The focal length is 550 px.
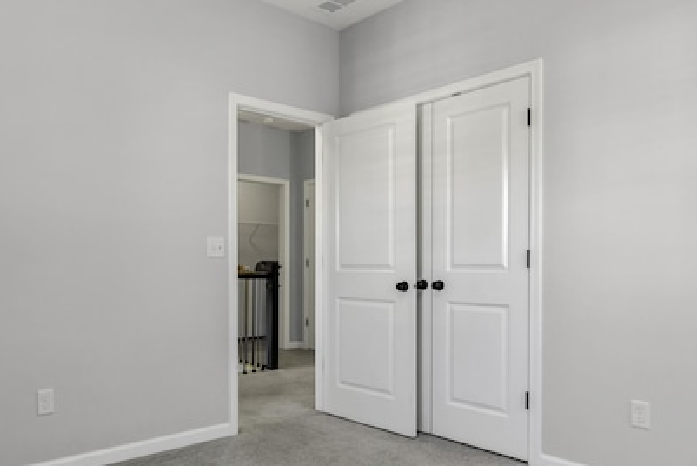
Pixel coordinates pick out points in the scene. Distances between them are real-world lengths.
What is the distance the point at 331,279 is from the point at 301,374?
5.40 feet

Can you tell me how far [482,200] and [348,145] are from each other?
1.08m

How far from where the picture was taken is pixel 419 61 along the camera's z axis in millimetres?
3605

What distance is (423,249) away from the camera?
3.46 metres

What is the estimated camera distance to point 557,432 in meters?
2.87

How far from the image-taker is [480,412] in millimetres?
3146

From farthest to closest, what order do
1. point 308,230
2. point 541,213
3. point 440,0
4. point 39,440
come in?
point 308,230 → point 440,0 → point 541,213 → point 39,440

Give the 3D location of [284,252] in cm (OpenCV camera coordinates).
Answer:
(-84, 26, 695)

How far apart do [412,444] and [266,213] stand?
5.86 metres

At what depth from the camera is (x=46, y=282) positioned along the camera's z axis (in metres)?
2.52

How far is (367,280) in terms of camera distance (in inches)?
144

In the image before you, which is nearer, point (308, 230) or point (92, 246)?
point (92, 246)

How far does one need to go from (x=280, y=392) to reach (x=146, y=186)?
7.34 feet

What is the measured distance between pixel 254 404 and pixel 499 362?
187 centimetres

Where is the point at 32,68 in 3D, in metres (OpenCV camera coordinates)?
(-1.54, -0.80, 2.55)

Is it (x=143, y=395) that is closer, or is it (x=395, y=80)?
(x=143, y=395)

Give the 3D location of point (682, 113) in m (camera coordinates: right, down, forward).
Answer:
(1.41, -0.50, 2.62)

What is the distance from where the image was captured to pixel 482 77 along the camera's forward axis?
10.7ft

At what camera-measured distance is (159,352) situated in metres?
2.95

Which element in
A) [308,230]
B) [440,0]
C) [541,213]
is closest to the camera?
[541,213]

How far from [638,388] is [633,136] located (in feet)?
3.76

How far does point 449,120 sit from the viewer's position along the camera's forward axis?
339cm

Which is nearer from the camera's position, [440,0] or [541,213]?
[541,213]
